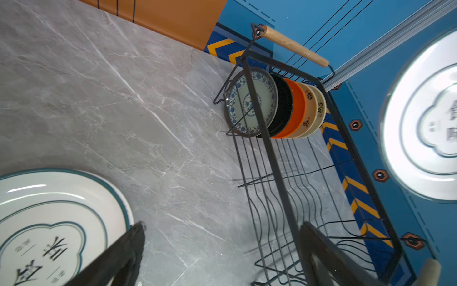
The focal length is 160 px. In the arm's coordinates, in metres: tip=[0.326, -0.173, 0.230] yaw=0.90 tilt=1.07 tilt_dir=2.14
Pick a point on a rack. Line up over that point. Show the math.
Rack: at (299, 206)
Where the gripper would land: (150, 235)
Error right in the picture ≈ 0.383 m
Error up in the picture ≈ 0.066 m
Picture right, in the arm's axes = (cos(yaw), sin(yaw)) = (cos(0.90), sin(0.90)) = (0.622, 0.783)
Picture up, in the arm's axes = (-sin(yaw), cos(yaw)) = (-0.783, 0.622)
Move = error right × picture right + error up × picture up = 0.383 × (0.622, 0.783) + 0.066 × (-0.783, 0.622) = (0.187, 0.341) m
Goal = tip + move = (0.326, -0.173) + (0.187, 0.341) = (0.513, 0.168) m
Distance to move = √(0.187² + 0.341²) = 0.389 m
Lined up before moving (within 0.02 m)? 0.389 ≥ 0.02, so no
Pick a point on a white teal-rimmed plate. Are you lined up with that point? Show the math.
White teal-rimmed plate: at (65, 213)
Where the gripper would land: (150, 235)
Error right in the picture ≈ -0.107 m
Error up in the picture ≈ 0.022 m
Picture right, in the arm's axes = (cos(yaw), sin(yaw)) = (cos(0.90), sin(0.90)) = (0.622, 0.783)
Picture up, in the arm's axes = (-sin(yaw), cos(yaw)) = (-0.783, 0.622)
Move = error right × picture right + error up × picture up = -0.107 × (0.622, 0.783) + 0.022 × (-0.783, 0.622) = (-0.084, -0.070) m
Goal = tip + move = (0.326, -0.173) + (-0.084, -0.070) = (0.242, -0.243) m
Distance to move = √((-0.084)² + (-0.070)²) = 0.109 m
Lined up (within 0.02 m)? 0.109 ≥ 0.02, so no
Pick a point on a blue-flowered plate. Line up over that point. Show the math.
Blue-flowered plate: at (238, 101)
Where the gripper would land: (150, 235)
Error right in the picture ≈ 0.145 m
Error up in the picture ≈ 0.279 m
Picture right, in the arm's axes = (cos(yaw), sin(yaw)) = (cos(0.90), sin(0.90)) = (0.622, 0.783)
Picture up, in the arm's axes = (-sin(yaw), cos(yaw)) = (-0.783, 0.622)
Move = error right × picture right + error up × picture up = 0.145 × (0.622, 0.783) + 0.279 × (-0.783, 0.622) = (-0.128, 0.287) m
Goal = tip + move = (0.326, -0.173) + (-0.128, 0.287) = (0.198, 0.114) m
Distance to move = √((-0.128)² + 0.287²) = 0.314 m
Lined up before moving (within 0.02 m)? 0.314 ≥ 0.02, so no
